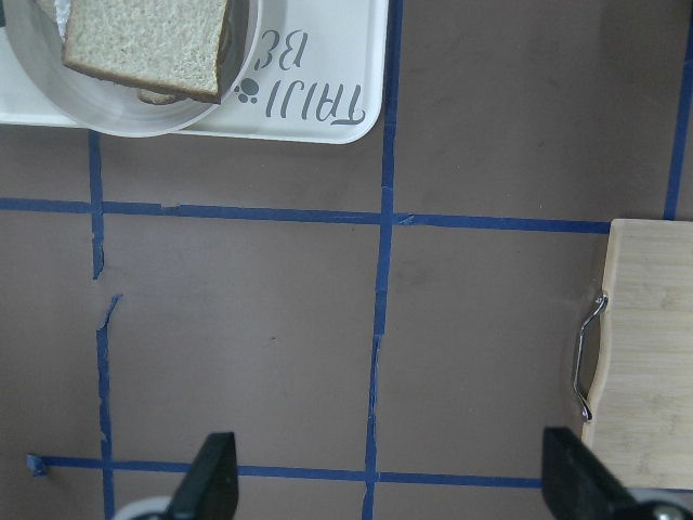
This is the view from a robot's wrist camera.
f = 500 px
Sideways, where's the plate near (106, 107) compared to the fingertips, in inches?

Approximately 8.3 in left.

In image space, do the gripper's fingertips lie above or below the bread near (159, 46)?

The gripper's fingertips appear below the bread near (159, 46) in the photo.

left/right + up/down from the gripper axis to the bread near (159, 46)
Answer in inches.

Move 5.4 in left and 7.2 in up.

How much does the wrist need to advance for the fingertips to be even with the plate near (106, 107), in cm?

26.5 cm ahead.

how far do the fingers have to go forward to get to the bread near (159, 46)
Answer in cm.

Estimated 19.0 cm.

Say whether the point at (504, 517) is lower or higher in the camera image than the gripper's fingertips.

The point at (504, 517) is lower in the camera image.

